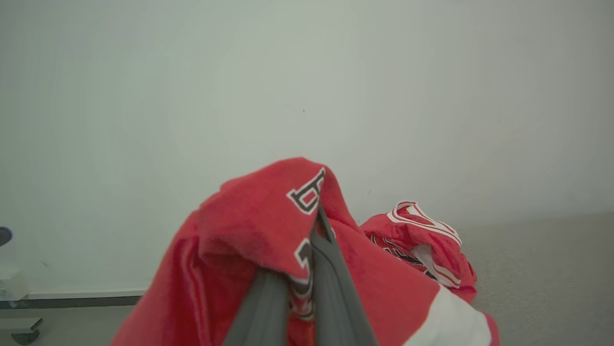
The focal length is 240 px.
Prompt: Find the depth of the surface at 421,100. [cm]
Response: 62.2

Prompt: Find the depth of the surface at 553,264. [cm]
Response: 31.0

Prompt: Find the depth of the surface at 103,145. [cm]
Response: 61.3

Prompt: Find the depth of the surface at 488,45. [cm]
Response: 59.0

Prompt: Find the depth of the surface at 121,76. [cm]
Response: 57.7

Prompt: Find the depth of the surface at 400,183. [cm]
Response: 68.1

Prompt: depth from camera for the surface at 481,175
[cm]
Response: 68.0

